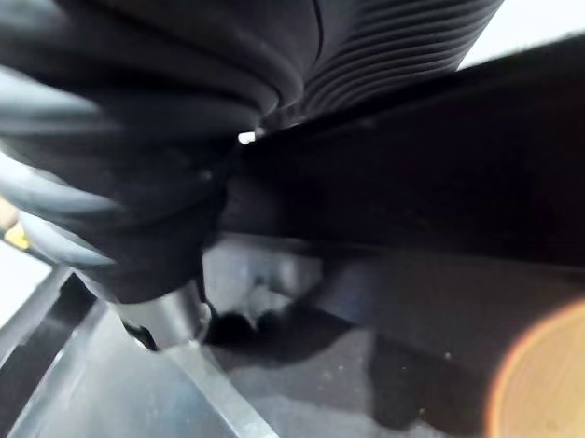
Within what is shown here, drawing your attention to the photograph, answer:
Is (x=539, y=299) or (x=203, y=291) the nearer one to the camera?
(x=539, y=299)

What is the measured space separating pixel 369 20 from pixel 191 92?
43 mm

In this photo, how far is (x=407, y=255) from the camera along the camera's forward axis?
0.12 metres

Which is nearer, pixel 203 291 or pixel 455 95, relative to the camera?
pixel 455 95

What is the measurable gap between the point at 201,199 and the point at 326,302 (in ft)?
0.23

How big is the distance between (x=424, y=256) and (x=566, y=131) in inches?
2.40

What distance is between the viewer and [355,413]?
0.08 meters

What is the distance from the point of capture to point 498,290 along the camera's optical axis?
3.57 inches

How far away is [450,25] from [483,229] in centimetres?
6.3

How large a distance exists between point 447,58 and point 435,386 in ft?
0.30

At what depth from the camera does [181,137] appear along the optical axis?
0.07m

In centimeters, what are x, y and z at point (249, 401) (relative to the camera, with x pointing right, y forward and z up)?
(-1.7, 10.9, -7.4)

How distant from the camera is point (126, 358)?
141 mm

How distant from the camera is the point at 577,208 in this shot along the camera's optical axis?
75 mm

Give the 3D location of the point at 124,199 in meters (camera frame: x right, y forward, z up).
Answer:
(-0.040, 0.066, 0.004)

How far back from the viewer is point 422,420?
7.1 cm

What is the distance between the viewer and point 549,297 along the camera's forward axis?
82 millimetres

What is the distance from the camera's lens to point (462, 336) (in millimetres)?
85

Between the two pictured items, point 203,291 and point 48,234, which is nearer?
point 48,234

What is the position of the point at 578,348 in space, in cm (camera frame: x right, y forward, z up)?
(7.2, 6.9, -3.3)
